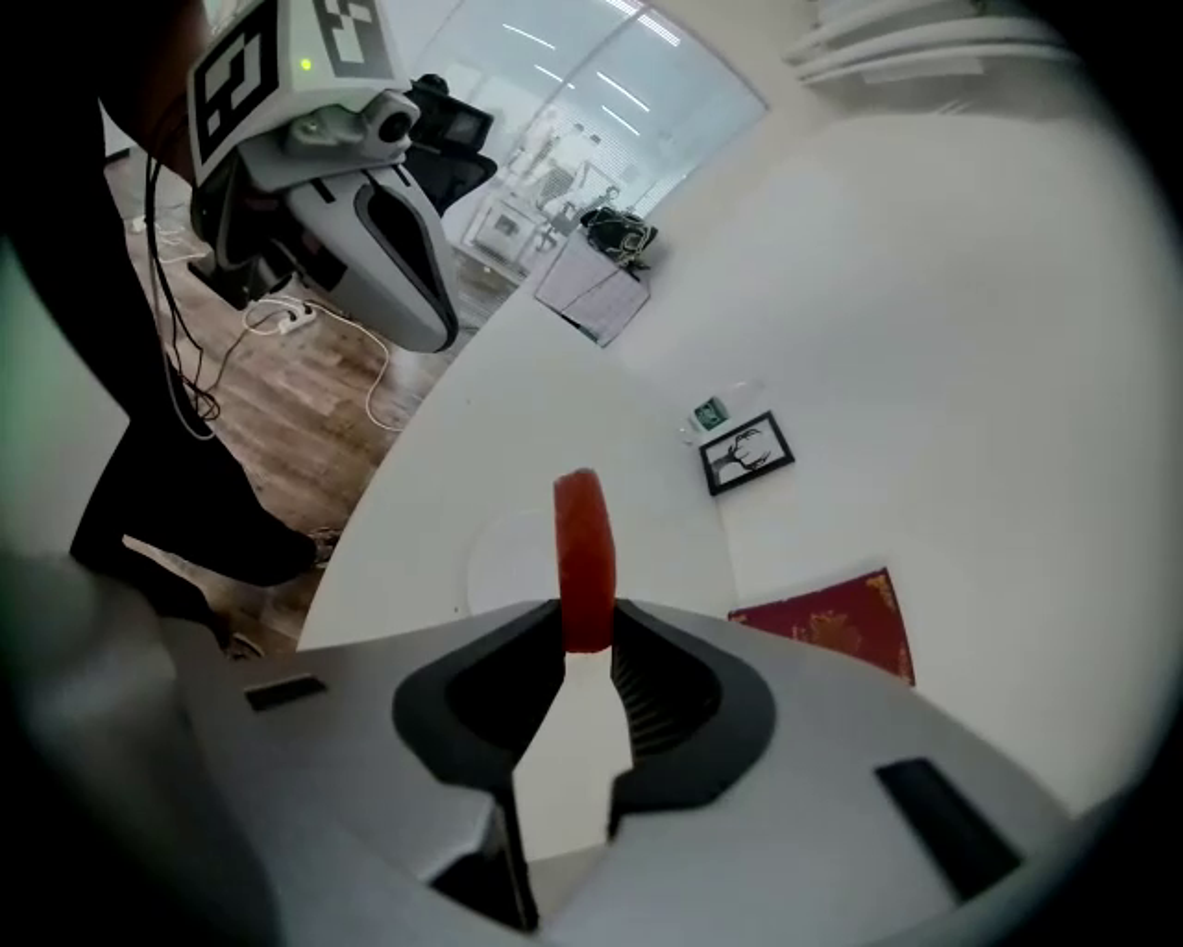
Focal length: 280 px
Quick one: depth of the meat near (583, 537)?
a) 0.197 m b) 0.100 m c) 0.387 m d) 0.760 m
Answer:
b)
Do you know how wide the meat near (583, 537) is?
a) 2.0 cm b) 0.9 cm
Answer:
a)
